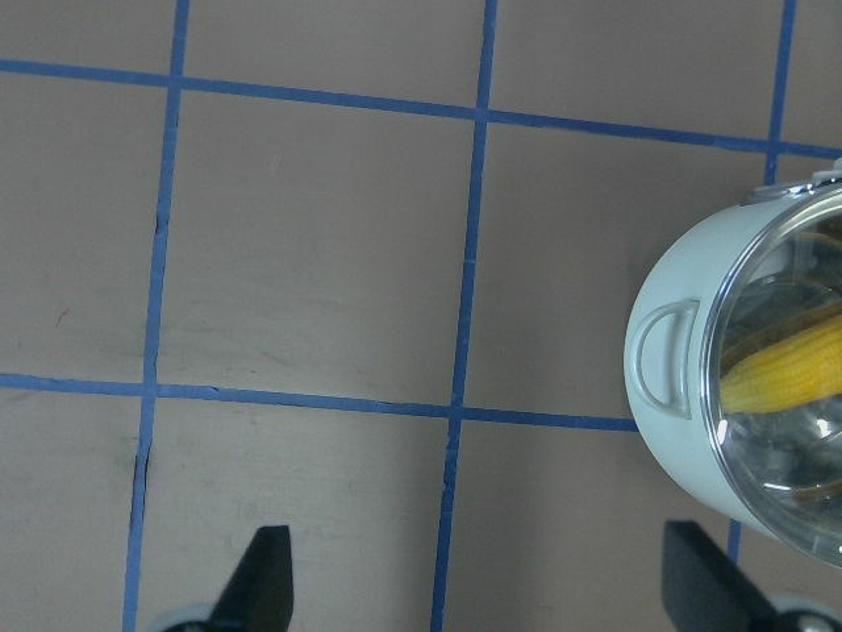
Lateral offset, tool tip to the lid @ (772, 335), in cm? right by 24.4
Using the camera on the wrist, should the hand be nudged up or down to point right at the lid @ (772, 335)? up
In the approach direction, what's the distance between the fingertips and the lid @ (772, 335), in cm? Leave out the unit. 29.0
